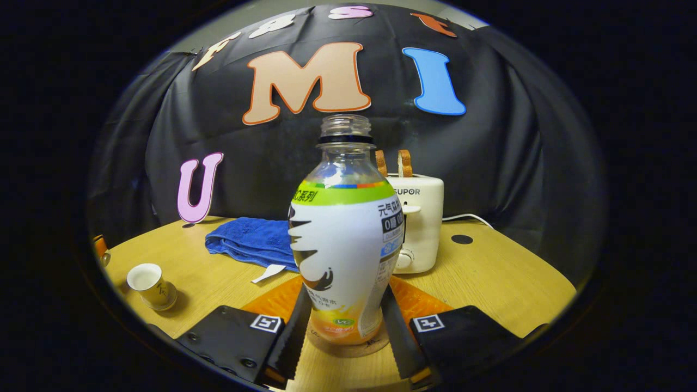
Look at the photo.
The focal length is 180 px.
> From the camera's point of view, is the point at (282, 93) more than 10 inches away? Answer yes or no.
Yes.
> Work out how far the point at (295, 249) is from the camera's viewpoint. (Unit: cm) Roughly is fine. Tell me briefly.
The camera is separated from the point at (295, 249) by 8 centimeters.
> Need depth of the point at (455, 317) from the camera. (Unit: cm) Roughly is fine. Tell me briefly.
Relative to the camera, the point at (455, 317) sits at a depth of 6 centimeters.
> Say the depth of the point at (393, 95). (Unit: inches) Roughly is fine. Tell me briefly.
The range from the camera to the point at (393, 95) is 17 inches.
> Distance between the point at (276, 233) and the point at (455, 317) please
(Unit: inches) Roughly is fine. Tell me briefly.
The point at (276, 233) and the point at (455, 317) sit about 15 inches from each other.
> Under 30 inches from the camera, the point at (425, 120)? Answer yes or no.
Yes.
